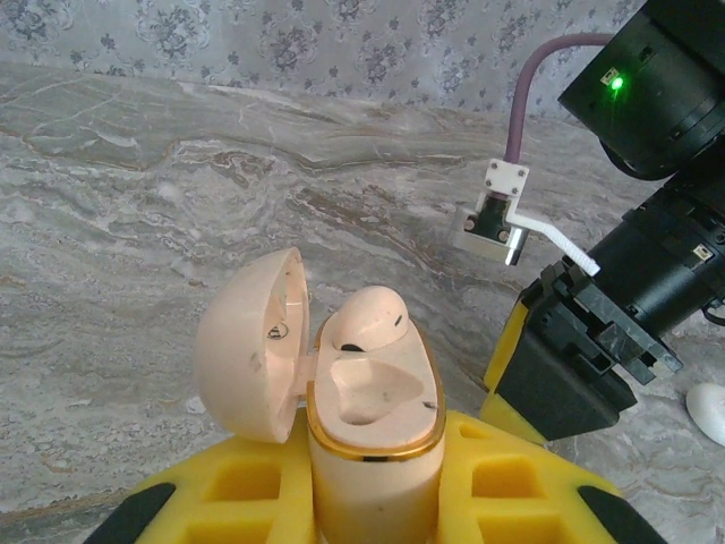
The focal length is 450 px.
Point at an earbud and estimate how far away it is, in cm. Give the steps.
Pixel: (374, 316)
Endpoints: (338, 318), (408, 318)
Size in the image = 408 - 338 = 70 px
Actual size ≈ 1.5 cm
Depth = focal length · actual size / size in the image = 450 · 1.5 / 70 = 9.6 cm
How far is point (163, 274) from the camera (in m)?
0.280
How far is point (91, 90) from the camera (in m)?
0.383
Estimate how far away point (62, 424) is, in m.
0.207
